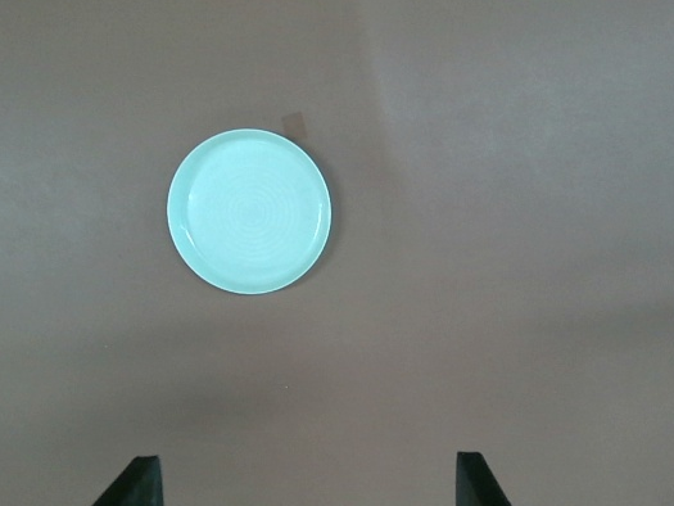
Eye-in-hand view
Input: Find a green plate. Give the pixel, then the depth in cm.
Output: (249, 212), 58 cm
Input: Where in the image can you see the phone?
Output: Not in this picture
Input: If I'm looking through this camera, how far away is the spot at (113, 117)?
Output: 57 cm
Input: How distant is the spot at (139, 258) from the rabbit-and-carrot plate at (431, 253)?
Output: Not in view
